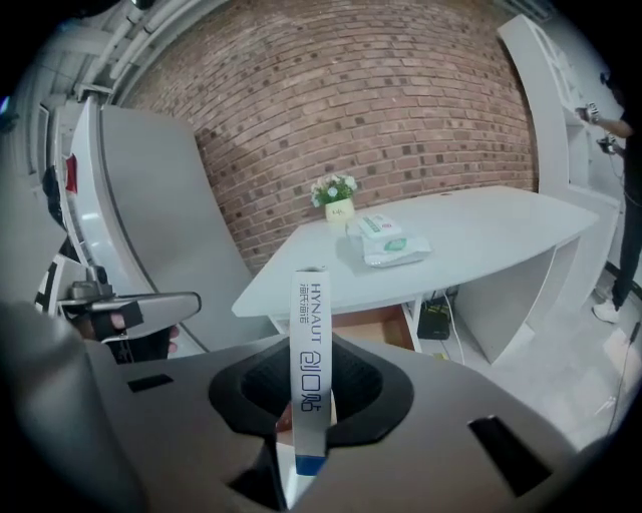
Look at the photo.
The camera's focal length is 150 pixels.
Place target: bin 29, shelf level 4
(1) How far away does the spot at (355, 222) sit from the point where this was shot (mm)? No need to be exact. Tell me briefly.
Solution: The spot at (355, 222) sits 307 millimetres from the camera.
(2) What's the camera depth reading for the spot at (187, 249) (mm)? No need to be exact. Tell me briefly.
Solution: Seen from the camera, the spot at (187, 249) lies at a depth of 466 millimetres.
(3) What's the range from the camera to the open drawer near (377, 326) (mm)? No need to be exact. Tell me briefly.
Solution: The open drawer near (377, 326) has a depth from the camera of 362 millimetres.
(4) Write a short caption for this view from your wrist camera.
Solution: A slim white box held up in front of a white desk by a brick wall.
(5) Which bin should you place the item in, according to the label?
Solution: The item should go in bin 29.
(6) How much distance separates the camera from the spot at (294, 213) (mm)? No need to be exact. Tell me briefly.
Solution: Relative to the camera, the spot at (294, 213) sits at a depth of 739 millimetres.
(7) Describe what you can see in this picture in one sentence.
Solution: A gripper holds a slim white box with blue lettering in front of a white desk with a flower pot and a white and green packet on it, against a brick wall.
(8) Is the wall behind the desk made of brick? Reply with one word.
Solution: Yes
